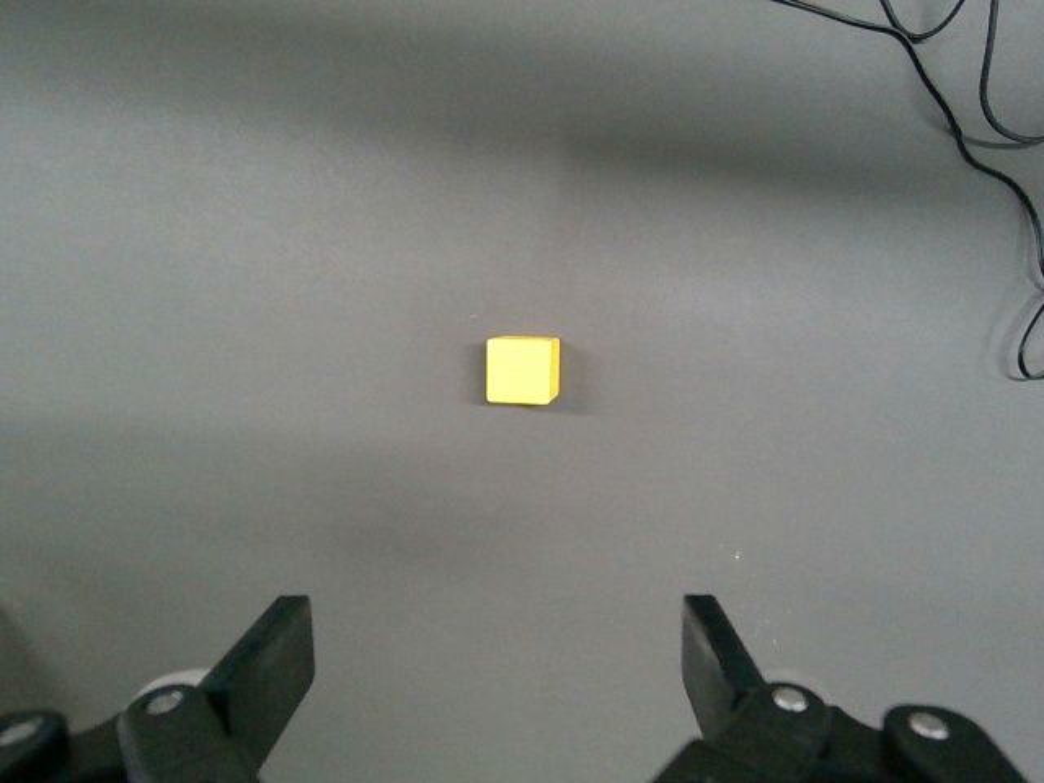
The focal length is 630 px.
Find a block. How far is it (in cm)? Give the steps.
Pixel: (519, 362)
Endpoints: (486, 371), (558, 371)
Size in pixels = 558 - 486 = 72 px
Physical size: about 5.6 cm
Distance = focal length * physical size / size in pixels = 630 * 5.6 / 72 = 49.0 cm
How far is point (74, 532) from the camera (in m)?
0.588
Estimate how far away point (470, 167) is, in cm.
51.9
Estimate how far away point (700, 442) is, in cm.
53.4
